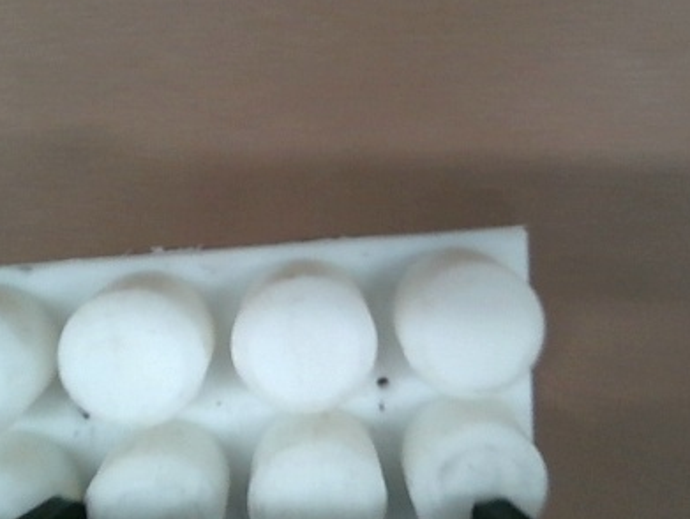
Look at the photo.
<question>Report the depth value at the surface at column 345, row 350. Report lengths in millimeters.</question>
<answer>118 mm</answer>
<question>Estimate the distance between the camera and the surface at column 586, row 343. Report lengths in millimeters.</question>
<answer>156 mm</answer>
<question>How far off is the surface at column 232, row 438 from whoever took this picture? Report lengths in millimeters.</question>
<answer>133 mm</answer>
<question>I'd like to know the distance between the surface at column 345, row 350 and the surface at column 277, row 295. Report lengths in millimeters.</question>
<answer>15 mm</answer>
